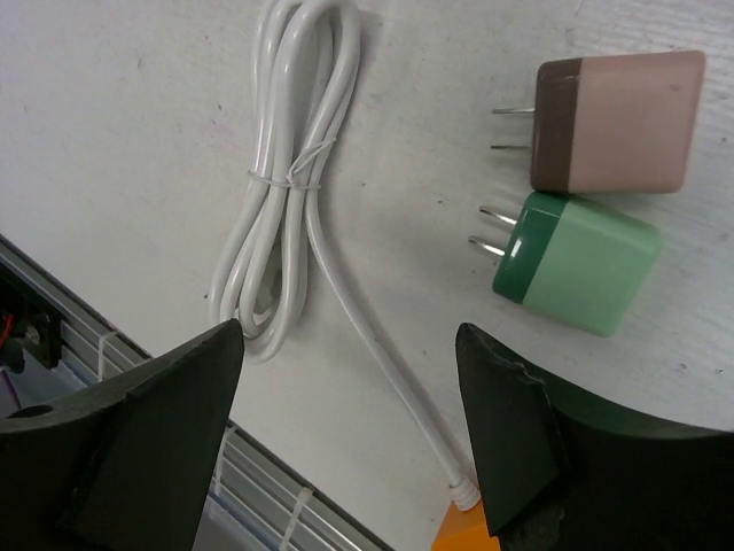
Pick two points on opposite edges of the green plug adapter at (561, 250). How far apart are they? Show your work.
True size ≈ 4.0 cm
Endpoints: (538, 310), (582, 199)
Apparent size = √((582 - 538)² + (310 - 199)²) = 119 px
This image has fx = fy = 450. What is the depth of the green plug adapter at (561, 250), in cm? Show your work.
Distance = focal length × true size / apparent size = 450 × 4.0 / 119 = 15.1 cm
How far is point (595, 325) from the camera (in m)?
0.152
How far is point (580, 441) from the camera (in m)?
0.065
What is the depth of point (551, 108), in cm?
14.0
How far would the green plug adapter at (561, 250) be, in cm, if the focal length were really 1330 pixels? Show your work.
Distance = focal length × true size / apparent size = 1330 × 4.0 / 119 = 44.7 cm
